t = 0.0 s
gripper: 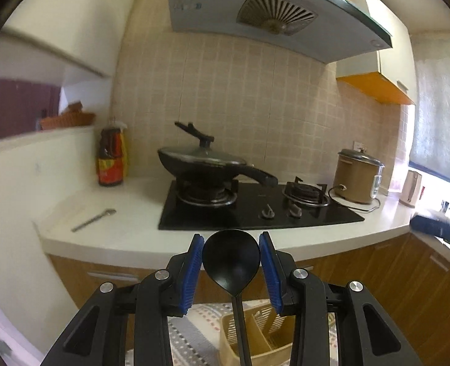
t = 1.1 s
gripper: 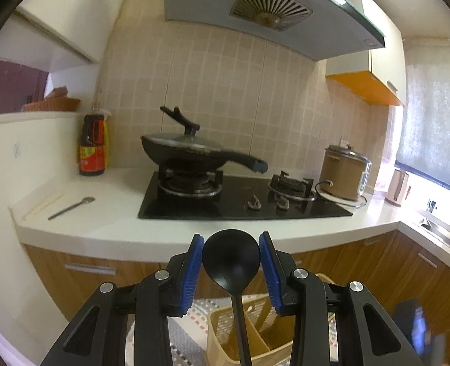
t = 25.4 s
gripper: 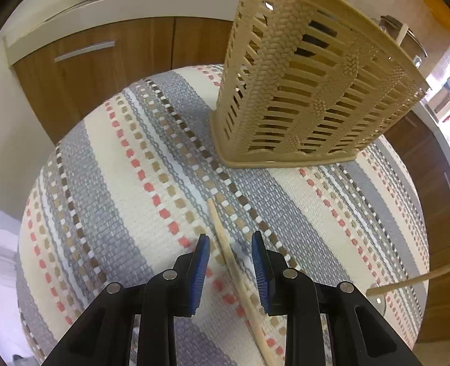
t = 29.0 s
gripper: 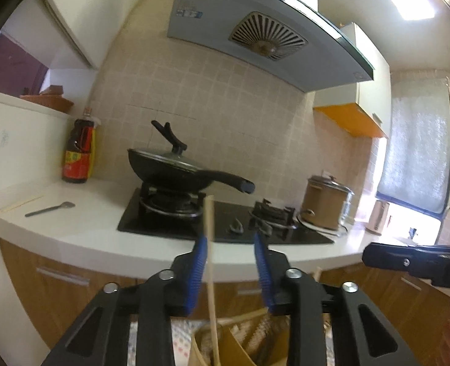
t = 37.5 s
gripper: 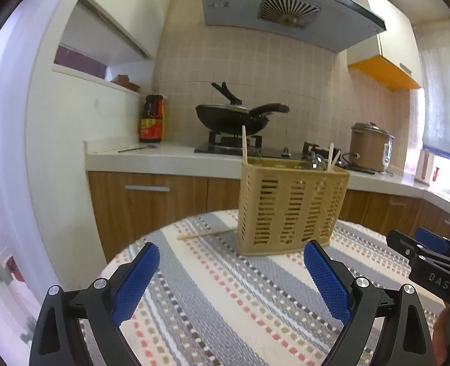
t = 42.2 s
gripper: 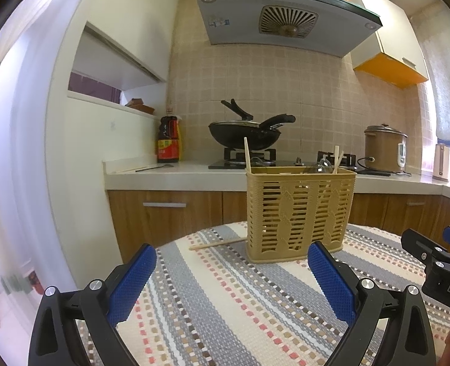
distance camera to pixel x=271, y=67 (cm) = 97
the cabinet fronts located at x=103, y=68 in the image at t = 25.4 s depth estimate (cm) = 26
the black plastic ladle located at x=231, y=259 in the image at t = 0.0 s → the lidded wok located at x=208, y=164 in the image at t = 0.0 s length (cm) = 42
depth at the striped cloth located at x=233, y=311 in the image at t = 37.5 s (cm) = 18
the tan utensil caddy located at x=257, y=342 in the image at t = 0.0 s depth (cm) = 19
